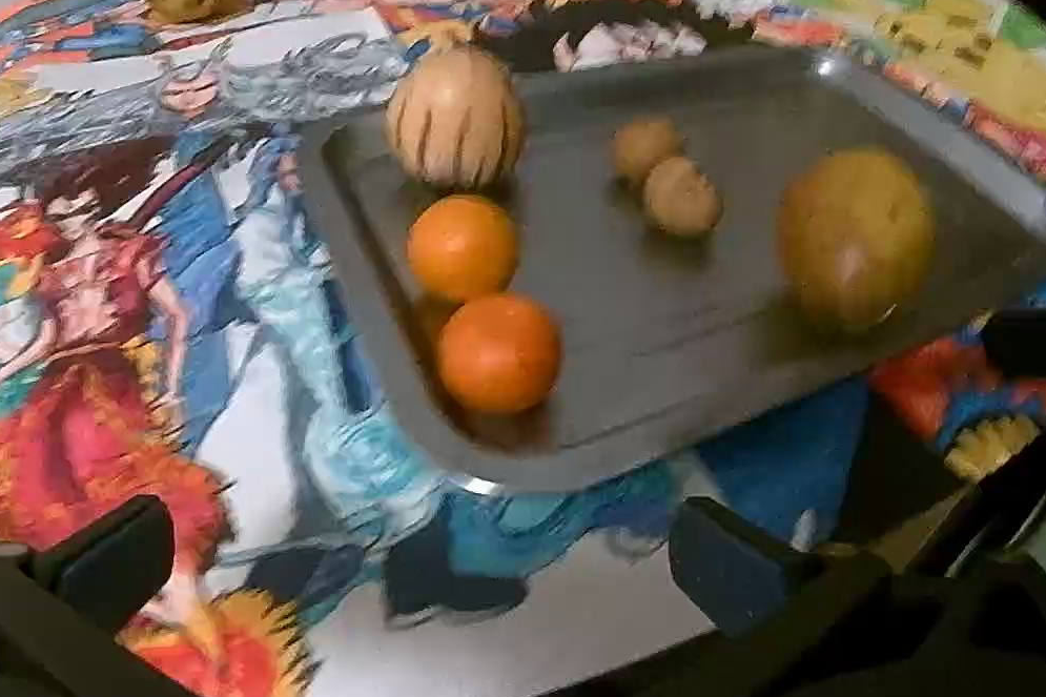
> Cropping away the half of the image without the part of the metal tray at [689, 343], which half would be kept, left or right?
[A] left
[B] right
B
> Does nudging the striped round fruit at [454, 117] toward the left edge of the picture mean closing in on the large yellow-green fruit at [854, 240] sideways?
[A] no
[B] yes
A
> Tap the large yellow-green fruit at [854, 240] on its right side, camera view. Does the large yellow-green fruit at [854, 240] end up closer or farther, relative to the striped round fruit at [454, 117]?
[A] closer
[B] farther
A
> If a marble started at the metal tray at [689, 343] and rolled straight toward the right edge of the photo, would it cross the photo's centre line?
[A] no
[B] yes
A
